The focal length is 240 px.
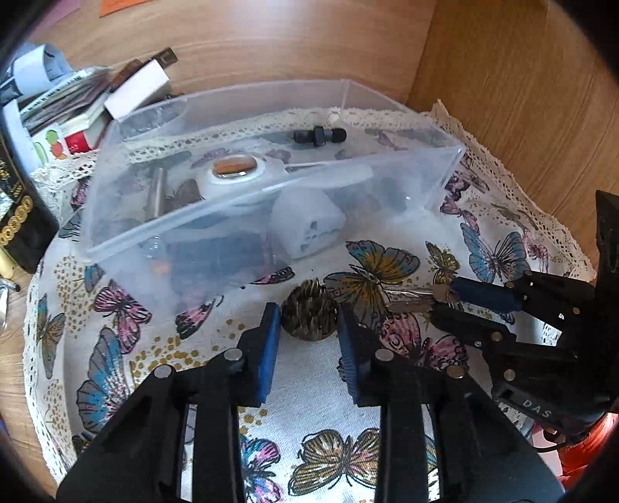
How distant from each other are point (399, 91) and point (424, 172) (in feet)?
1.135

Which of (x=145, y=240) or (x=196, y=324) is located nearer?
(x=145, y=240)

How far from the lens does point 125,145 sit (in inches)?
6.21

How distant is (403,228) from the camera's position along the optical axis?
0.189 meters

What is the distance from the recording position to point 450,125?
0.315m

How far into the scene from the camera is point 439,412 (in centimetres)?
5.2

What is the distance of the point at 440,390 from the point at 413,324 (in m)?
0.081

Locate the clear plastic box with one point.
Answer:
(270, 201)

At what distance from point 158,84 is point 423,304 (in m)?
0.312

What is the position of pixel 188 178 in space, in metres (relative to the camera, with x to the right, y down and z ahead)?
(-0.111, -0.066, 0.192)

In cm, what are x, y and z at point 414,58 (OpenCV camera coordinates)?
(19.9, -36.3, 30.8)

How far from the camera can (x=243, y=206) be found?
0.086 metres

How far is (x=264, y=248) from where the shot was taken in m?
0.122

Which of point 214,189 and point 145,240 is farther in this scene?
point 214,189

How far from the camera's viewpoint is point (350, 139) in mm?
265

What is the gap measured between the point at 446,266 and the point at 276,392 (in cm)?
15.7

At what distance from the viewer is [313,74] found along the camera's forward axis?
0.295 metres

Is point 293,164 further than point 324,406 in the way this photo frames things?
Yes
